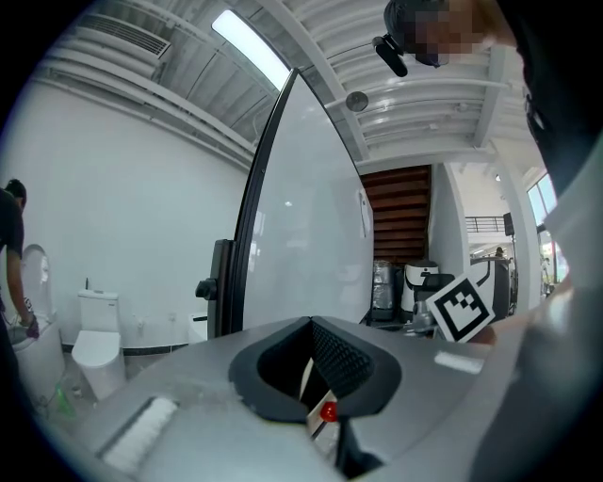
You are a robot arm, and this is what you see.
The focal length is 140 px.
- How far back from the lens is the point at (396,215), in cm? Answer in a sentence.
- Seen from the camera, the point at (396,215) lies at a depth of 242.4 centimeters.
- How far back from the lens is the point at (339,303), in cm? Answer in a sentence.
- Seen from the camera, the point at (339,303) lies at a depth of 45.5 centimeters.
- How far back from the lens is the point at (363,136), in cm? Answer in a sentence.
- Seen from the camera, the point at (363,136) lies at a depth of 140.0 centimeters.
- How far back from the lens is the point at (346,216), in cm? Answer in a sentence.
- Seen from the camera, the point at (346,216) lies at a depth of 52.6 centimeters.
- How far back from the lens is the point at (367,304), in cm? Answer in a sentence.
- Seen from the camera, the point at (367,304) lies at a depth of 96.4 centimeters.
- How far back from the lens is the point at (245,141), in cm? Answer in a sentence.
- Seen from the camera, the point at (245,141) lies at a depth of 141.1 centimeters.
